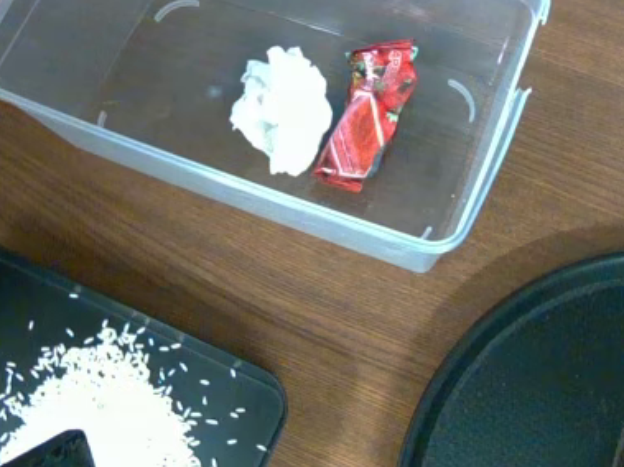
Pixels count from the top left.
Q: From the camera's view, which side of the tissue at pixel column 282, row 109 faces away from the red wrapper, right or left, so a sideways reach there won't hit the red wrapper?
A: Left
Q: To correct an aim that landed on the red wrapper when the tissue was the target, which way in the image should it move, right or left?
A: Left
